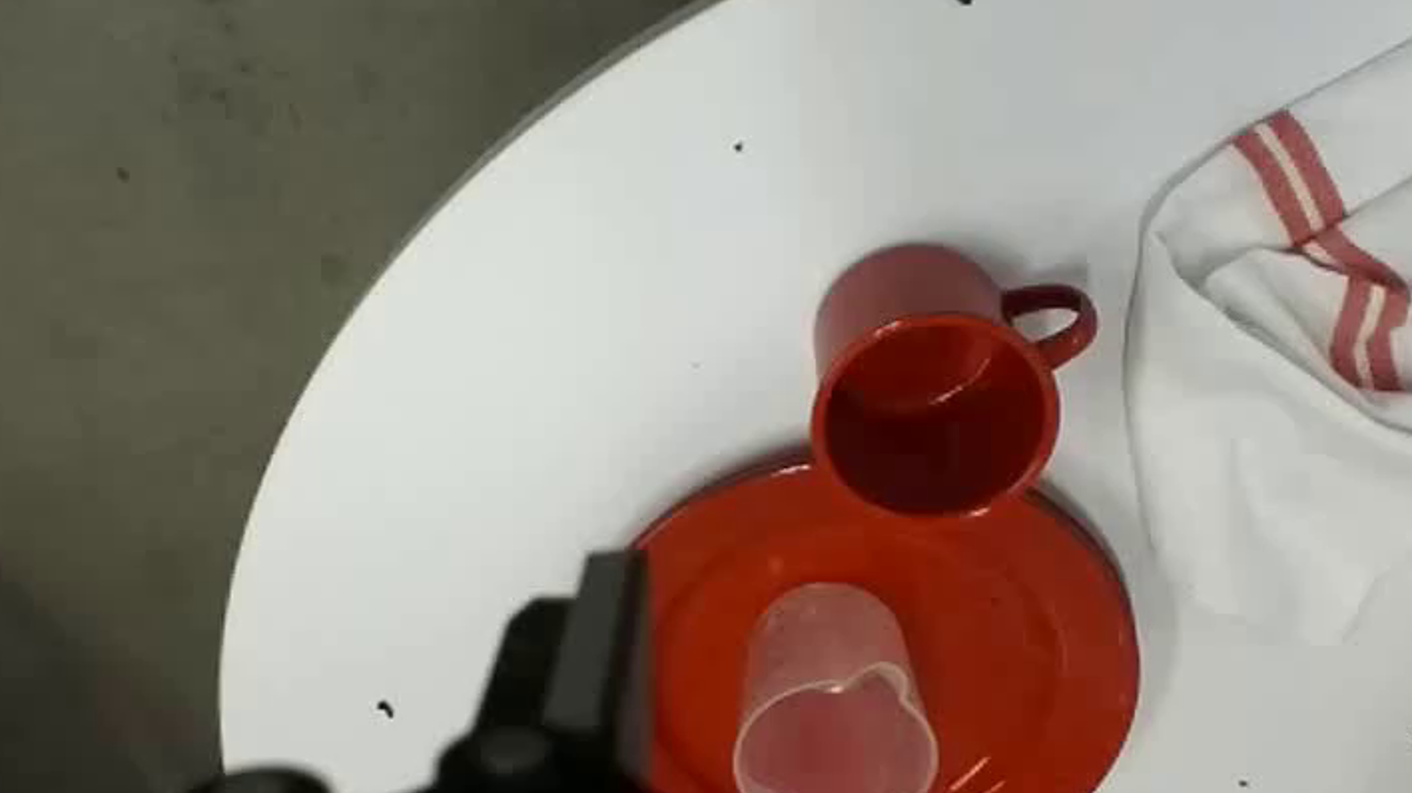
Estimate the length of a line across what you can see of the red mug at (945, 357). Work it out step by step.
True size ≈ 10.3 cm
Endpoints: (897, 514), (974, 264)
Size in the image = √((974 − 897)² + (514 − 264)²) = 262 px
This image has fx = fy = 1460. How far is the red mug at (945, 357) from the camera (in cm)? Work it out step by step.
Depth = focal length × true size ÷ size in the image = 1460 × 10.3 ÷ 262 = 57.4 cm
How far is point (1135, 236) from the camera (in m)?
0.592
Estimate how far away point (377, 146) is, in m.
1.470
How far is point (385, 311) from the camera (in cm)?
61.1
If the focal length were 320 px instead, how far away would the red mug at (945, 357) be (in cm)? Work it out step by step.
Depth = focal length × true size ÷ size in the image = 320 × 10.3 ÷ 262 = 12.6 cm
